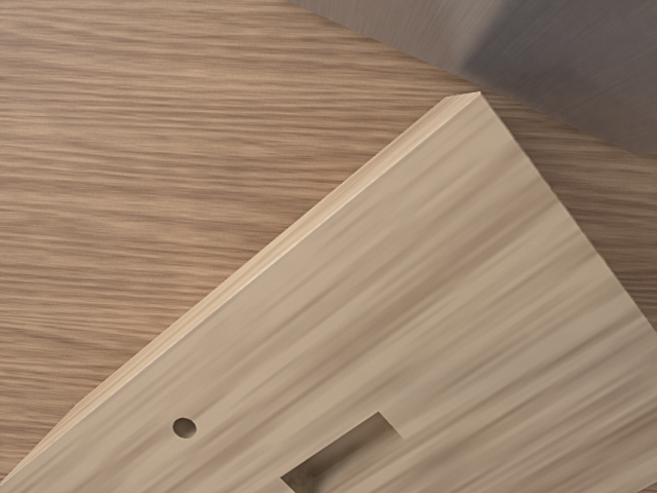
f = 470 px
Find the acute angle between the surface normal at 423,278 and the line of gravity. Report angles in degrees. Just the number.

0

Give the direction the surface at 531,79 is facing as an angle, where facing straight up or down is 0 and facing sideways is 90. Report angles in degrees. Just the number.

74

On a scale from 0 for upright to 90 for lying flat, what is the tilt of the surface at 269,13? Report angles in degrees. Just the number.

90

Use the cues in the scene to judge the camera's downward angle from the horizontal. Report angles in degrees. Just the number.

73

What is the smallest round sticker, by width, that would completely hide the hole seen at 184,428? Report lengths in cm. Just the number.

0.8

